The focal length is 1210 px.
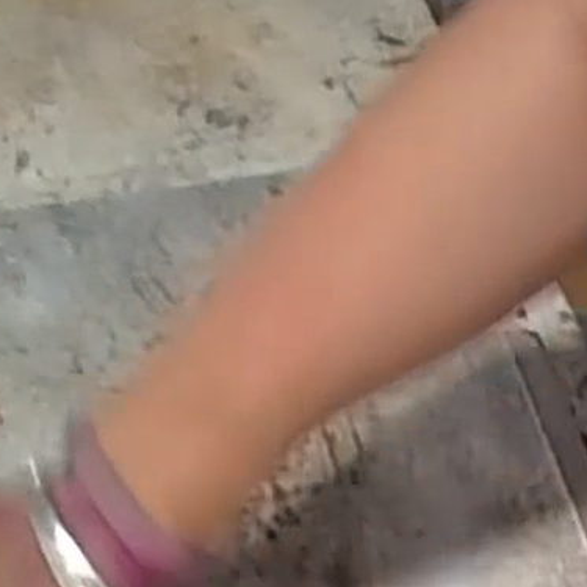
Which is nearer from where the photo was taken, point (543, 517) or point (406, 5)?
point (543, 517)

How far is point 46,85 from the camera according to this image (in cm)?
77.9

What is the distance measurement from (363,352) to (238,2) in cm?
53.5

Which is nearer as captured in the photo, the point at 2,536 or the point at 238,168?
the point at 2,536

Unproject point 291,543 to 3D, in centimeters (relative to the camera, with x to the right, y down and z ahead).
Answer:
(-0.1, 9.8, 48.2)

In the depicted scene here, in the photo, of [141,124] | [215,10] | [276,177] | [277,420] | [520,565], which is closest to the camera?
[277,420]

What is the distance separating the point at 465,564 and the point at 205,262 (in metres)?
0.202

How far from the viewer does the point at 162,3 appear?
0.850 meters

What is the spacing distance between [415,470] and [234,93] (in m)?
0.315

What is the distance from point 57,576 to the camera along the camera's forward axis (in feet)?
1.100

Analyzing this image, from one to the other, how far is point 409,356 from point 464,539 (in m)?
0.171

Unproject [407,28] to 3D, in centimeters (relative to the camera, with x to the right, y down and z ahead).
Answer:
(7.3, -16.8, 76.8)

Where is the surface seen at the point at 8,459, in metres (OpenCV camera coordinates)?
(-0.122, 0.071, 0.516)

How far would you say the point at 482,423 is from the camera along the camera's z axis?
520 mm

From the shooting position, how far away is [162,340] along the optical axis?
1.849ft

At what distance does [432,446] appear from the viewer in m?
0.513

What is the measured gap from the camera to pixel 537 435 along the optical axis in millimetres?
519

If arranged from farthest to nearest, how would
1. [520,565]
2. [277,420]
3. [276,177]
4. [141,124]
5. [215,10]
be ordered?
[215,10] > [141,124] > [276,177] > [520,565] > [277,420]

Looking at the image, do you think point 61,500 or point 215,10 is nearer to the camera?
point 61,500

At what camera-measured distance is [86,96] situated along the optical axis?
76.2cm

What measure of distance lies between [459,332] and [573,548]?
0.170 metres

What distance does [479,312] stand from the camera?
1.125 feet

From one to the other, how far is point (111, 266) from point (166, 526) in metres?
0.287
